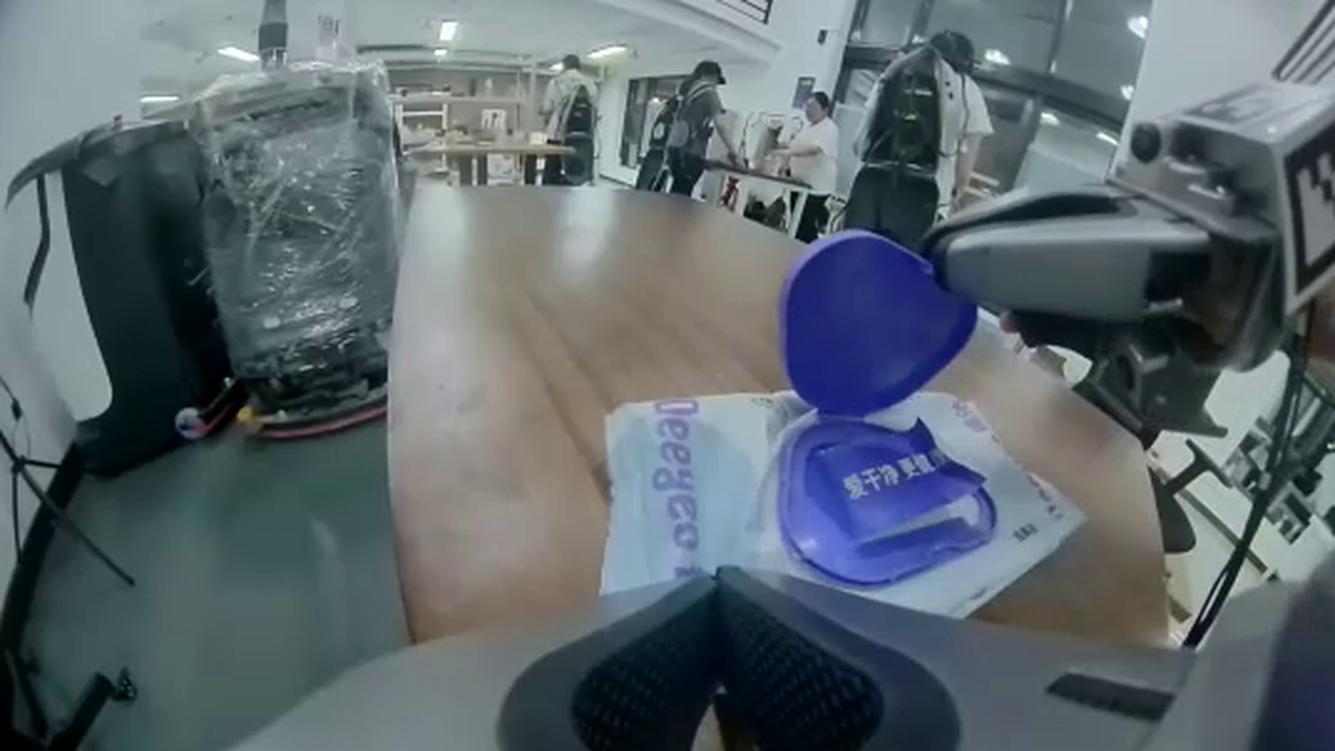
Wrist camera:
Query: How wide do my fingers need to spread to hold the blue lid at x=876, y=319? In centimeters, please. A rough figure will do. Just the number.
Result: 7
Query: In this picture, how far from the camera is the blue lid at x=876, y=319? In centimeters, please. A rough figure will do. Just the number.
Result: 14
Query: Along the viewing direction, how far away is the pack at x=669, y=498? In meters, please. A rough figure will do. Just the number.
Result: 0.12
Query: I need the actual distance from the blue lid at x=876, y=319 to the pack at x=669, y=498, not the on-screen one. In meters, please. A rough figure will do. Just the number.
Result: 0.10
